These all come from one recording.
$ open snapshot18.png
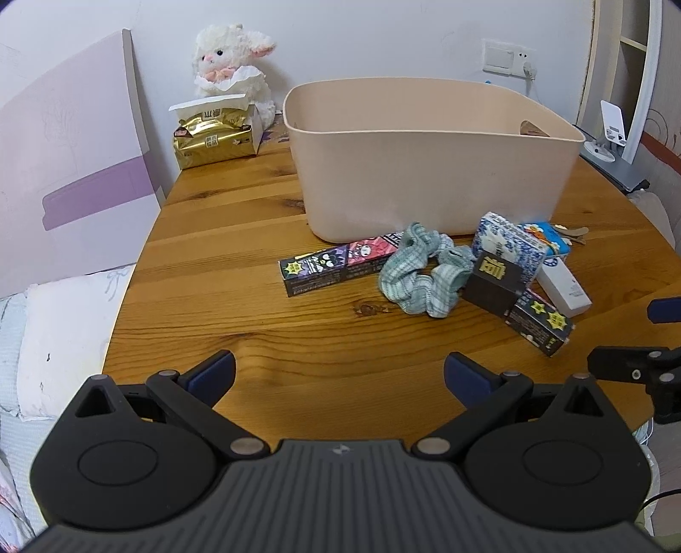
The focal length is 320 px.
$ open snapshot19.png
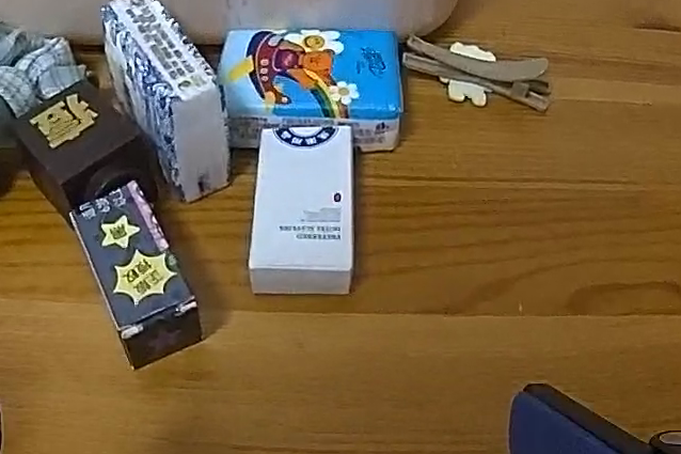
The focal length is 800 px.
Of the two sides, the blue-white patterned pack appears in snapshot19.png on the left.
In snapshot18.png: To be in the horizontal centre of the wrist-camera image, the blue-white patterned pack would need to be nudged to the left.
